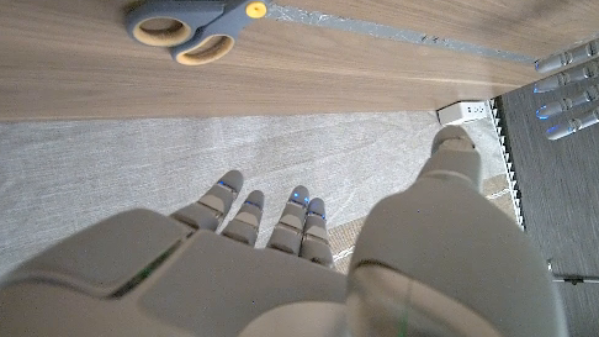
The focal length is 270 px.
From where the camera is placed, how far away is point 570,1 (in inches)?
13.26

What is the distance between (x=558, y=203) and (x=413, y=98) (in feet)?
5.178

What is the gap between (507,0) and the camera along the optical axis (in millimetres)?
308

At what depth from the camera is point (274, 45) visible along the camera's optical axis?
1.010 ft

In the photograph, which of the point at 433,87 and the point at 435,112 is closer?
the point at 433,87

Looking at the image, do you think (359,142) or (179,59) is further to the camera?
(359,142)

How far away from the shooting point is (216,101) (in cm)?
42.3

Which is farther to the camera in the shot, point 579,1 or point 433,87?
point 433,87

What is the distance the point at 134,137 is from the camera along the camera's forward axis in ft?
1.387

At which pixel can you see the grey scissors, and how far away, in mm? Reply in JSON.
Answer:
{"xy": [210, 24], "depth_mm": 237}

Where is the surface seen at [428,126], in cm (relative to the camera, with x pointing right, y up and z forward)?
(36.6, 10.9, 75.4)

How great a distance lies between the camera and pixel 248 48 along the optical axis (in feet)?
1.003

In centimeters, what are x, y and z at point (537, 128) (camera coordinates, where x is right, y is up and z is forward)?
(143.5, 21.9, 155.4)

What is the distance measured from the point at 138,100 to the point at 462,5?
1.321 ft

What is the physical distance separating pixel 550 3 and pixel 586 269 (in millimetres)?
1852

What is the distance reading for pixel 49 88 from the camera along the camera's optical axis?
1.007 feet

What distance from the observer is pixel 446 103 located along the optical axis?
73.0 cm

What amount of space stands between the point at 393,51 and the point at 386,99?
8.50 inches
